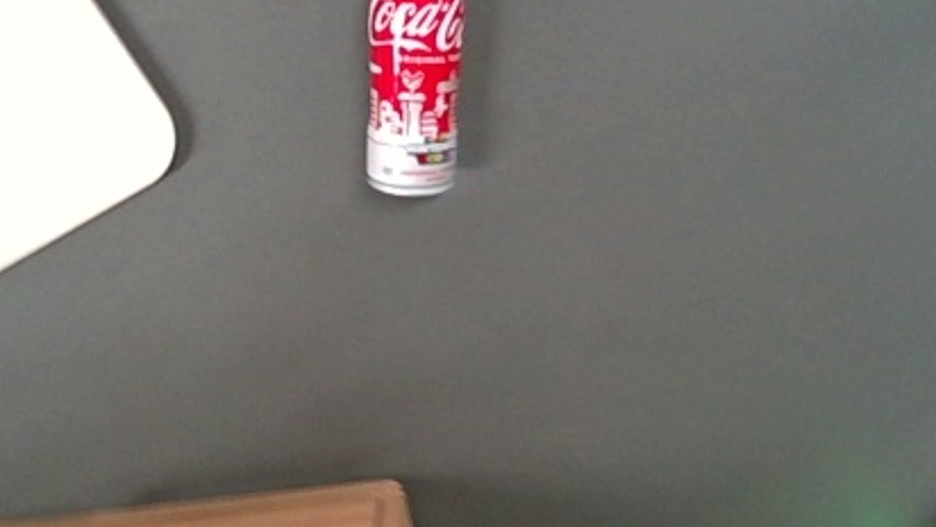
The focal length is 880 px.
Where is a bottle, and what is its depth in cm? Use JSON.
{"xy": [419, 7], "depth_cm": 45.8}
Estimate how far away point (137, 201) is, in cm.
55.6
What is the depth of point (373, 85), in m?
0.488
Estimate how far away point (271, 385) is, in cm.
61.0
